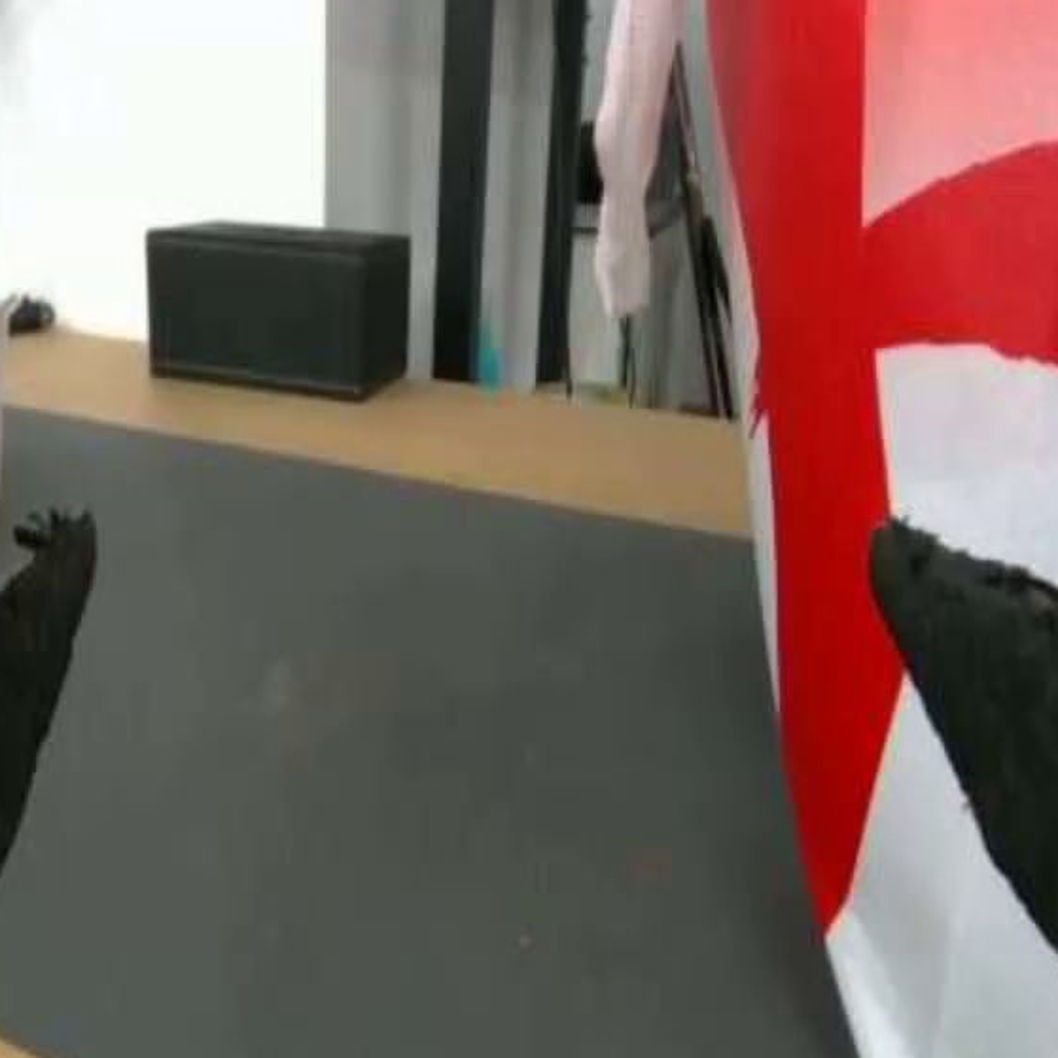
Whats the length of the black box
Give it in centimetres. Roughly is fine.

23 cm

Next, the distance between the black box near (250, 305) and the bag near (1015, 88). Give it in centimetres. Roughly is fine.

65 cm

